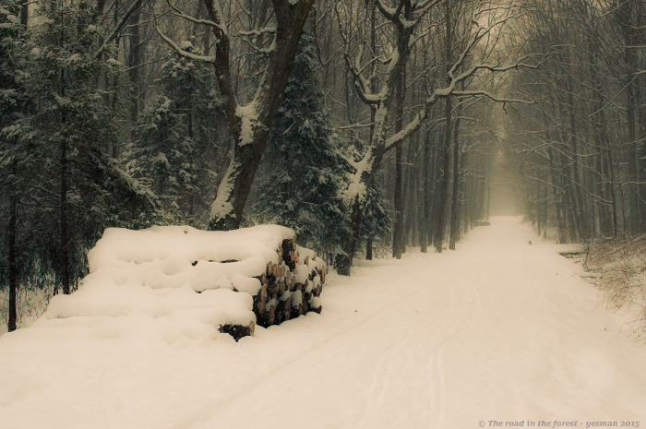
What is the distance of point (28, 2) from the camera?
33.9ft

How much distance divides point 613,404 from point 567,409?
583mm

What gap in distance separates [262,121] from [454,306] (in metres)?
5.95

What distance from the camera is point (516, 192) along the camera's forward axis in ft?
179

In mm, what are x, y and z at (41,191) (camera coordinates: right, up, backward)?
(-6397, 523, -8102)

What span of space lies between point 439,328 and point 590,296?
221 inches

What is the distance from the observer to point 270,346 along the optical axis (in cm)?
498

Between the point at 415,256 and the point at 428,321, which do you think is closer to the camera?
the point at 428,321

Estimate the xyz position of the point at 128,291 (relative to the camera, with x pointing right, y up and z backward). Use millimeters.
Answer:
(-2901, -1158, -5332)

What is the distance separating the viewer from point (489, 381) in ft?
12.9

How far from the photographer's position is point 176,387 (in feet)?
11.6

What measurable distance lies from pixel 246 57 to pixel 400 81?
10.1 m

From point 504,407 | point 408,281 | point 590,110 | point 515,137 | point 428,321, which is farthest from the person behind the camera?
point 515,137

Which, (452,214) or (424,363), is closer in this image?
(424,363)

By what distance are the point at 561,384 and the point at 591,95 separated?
75.5 feet

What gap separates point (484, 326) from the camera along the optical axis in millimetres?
6199

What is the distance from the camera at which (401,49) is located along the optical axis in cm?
1213

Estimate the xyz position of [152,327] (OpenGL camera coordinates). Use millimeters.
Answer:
(-2269, -1500, -4758)

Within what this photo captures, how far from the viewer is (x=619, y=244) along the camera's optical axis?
44.0 feet

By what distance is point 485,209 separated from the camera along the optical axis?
6538cm

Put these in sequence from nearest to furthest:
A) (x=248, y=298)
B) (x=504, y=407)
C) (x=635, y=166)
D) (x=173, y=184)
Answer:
1. (x=504, y=407)
2. (x=248, y=298)
3. (x=173, y=184)
4. (x=635, y=166)

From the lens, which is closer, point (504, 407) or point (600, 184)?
point (504, 407)

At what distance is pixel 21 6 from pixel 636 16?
71.9ft
